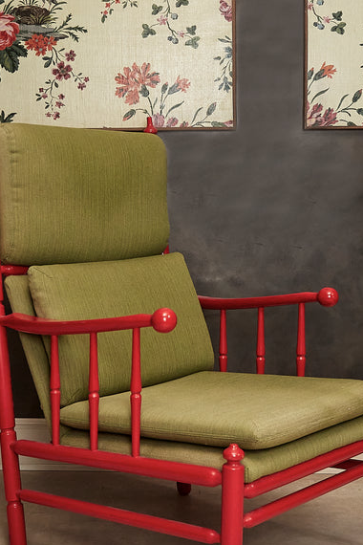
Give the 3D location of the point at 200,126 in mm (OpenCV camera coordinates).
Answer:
(64, -498, 2677)

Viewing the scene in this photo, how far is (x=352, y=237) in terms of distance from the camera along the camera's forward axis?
8.79 feet

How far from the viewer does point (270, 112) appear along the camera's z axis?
2.68 metres

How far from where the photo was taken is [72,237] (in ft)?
6.79

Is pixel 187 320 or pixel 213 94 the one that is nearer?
pixel 187 320

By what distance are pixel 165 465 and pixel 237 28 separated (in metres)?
1.64

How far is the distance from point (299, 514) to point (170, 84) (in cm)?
148

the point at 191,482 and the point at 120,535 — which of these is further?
the point at 120,535

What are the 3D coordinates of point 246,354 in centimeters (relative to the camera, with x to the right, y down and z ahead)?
(23, 29, 272)

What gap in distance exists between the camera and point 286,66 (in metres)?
2.67

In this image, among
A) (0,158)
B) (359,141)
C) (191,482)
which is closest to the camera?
(191,482)

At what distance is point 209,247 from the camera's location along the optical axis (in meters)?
2.72

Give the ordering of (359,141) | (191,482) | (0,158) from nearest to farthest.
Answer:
(191,482), (0,158), (359,141)

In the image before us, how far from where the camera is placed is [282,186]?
106 inches

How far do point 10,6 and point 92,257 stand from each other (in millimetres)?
1102

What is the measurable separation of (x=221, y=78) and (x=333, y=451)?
1413 mm

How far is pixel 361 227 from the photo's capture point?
2.68 meters

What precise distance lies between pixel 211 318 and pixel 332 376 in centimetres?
47

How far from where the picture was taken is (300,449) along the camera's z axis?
5.40 ft

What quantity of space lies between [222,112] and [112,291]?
91 cm

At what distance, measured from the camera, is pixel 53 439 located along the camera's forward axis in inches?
72.2

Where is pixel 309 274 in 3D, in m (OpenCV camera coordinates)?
(0.44, 0.01, 2.69)

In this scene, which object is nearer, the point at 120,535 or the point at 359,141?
the point at 120,535
